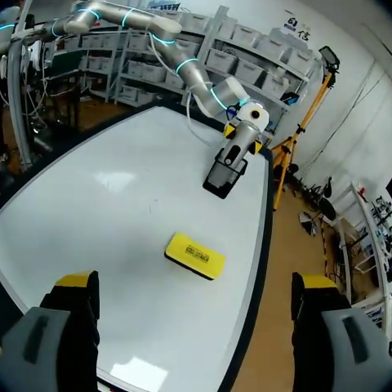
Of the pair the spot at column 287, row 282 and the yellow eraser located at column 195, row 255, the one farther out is the spot at column 287, row 282.
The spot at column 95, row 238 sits twenty-eight centimetres from the camera.
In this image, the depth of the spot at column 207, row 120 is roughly seventy-nine centimetres.
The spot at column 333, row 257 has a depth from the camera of one hundred sixty-two centimetres.
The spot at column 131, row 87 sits two hundred eight centimetres from the camera.
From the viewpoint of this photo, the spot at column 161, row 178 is forty-four centimetres away.
